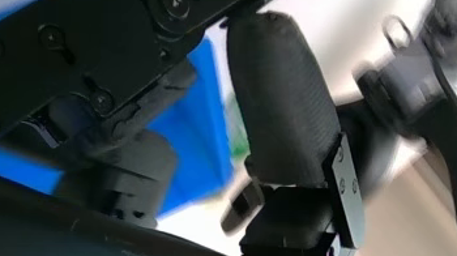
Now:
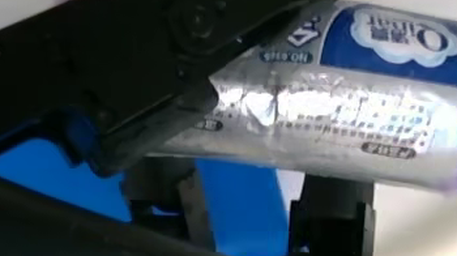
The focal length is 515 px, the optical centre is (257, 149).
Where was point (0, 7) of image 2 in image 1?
out of view
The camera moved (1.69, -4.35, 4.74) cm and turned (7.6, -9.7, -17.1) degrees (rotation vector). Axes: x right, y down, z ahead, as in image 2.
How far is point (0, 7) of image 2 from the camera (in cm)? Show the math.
In image 1: out of view, so can't triangulate
Depth by eye ≈ 18.1 cm
